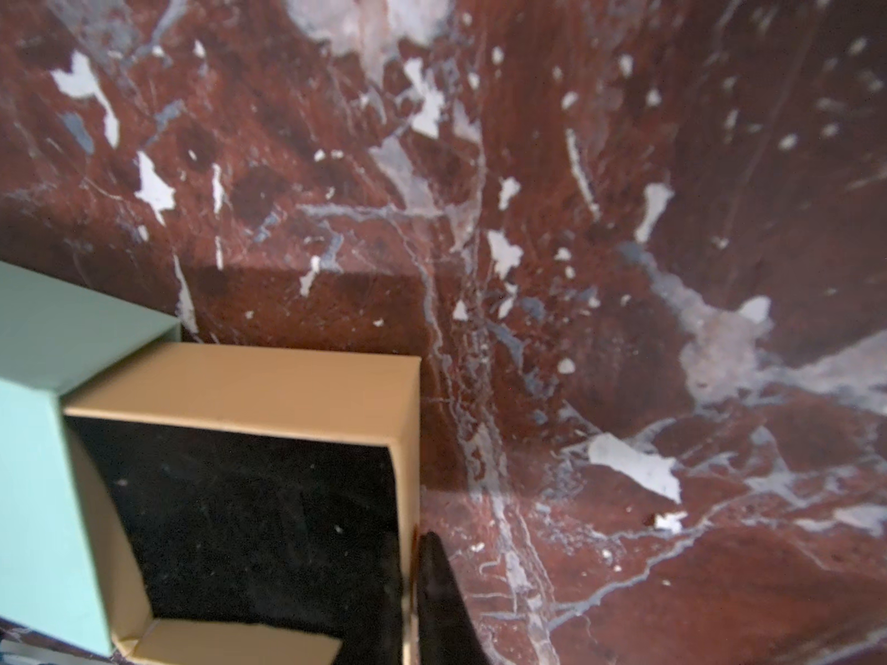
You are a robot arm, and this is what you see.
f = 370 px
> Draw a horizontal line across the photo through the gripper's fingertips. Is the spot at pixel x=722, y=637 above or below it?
below
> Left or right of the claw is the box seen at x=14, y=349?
left
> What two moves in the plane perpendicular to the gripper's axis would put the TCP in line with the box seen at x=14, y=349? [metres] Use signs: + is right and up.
-0.086, 0.049
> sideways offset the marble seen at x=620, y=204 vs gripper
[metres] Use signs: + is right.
0.040
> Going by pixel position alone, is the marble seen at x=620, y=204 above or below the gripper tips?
above
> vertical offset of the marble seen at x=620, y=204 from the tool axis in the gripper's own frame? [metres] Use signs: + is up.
0.076
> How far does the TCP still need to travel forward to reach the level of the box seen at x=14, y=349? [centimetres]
0.8
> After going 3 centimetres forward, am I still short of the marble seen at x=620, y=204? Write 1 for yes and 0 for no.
0
